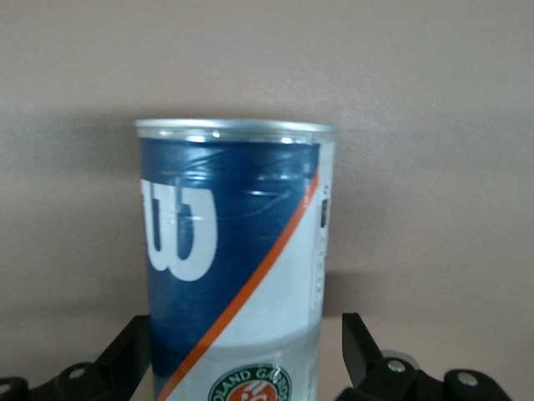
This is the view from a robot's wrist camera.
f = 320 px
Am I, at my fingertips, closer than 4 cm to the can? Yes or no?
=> No
